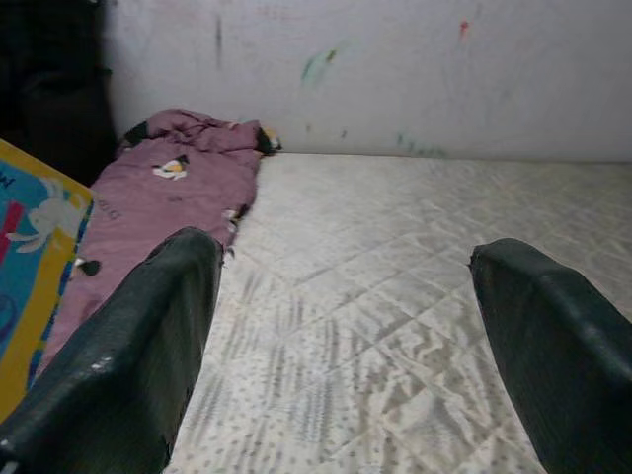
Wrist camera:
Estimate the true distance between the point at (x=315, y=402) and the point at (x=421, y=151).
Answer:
40.4 inches
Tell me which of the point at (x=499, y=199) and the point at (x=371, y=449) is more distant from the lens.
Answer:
the point at (x=499, y=199)
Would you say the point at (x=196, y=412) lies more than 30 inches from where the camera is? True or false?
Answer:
false
